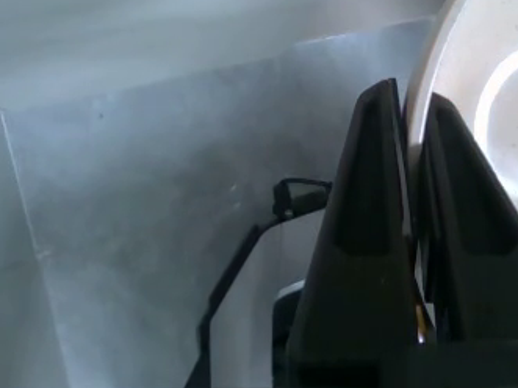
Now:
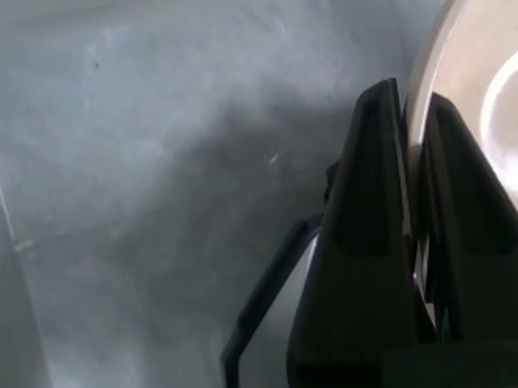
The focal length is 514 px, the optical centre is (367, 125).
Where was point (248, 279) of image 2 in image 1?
[217, 280]
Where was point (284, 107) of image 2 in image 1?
[245, 144]
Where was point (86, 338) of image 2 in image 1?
[89, 328]
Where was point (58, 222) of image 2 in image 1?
[70, 236]
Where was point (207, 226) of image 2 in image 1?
[185, 238]
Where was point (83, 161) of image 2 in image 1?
[90, 189]
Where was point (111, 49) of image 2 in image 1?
[112, 103]
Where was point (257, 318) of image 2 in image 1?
[222, 296]
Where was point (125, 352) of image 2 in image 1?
[120, 339]
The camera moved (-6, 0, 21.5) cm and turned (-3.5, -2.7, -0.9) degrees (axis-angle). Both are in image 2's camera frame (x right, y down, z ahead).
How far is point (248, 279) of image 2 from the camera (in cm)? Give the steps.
Match in image 1: (217, 280)
Lens distortion: small
Corrected for the turn = (217, 280) rotated by (3.5, 2.7, 0.9) degrees = (243, 243)
Shift in y = 243 - 279 = -36 px
Pixels from centre = 243 - 125 = 118 px
Depth = (focal length · move down - pixels from centre · move ahead) / shift = (514 · 0 - 118 · 21.5) / (-36) = (0 - 2537) / (-36) = -2537 / (-36) = 70.5 cm
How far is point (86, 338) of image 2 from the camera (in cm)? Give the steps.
Match in image 1: (89, 328)
Lens distortion: small
Corrected for the turn = (89, 328) rotated by (3.5, 2.7, 0.9) degrees = (122, 284)
Shift in y = 284 - 338 = -54 px
Pixels from centre = 284 - 125 = 159 px
Depth = (focal length · move down - pixels from centre · move ahead) / shift = (514 · 0 - 159 · 21.5) / (-54) = (0 - 3418.5) / (-54) = -3418.5 / (-54) = 63.3 cm
